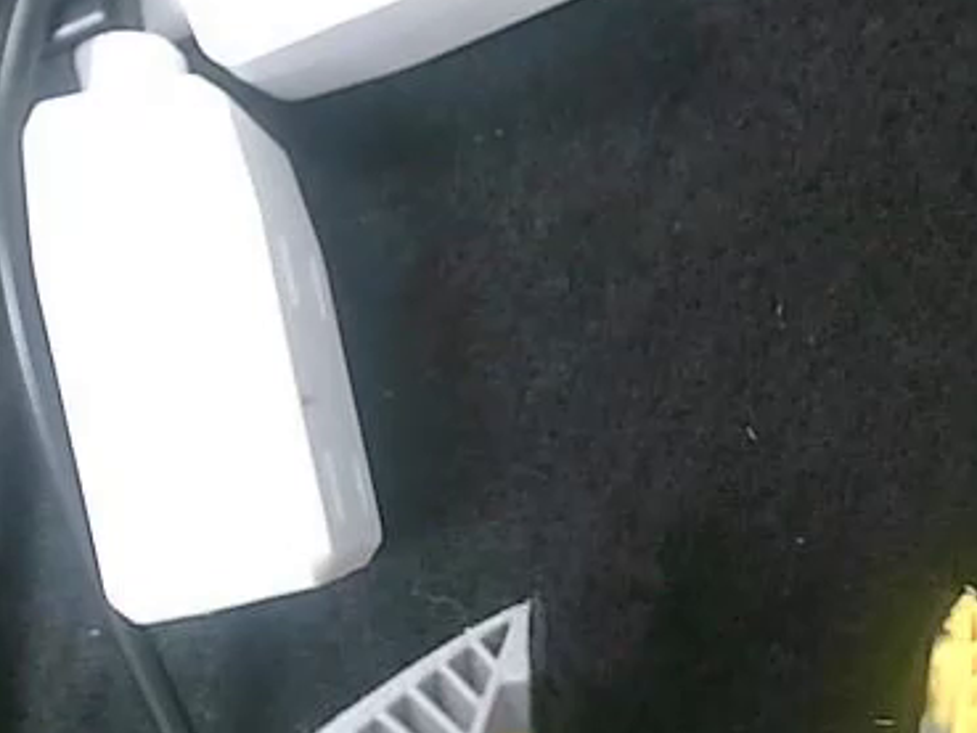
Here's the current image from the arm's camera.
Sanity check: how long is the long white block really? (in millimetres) 58mm.
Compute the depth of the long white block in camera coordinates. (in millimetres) 111mm.
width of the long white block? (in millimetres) 29mm.
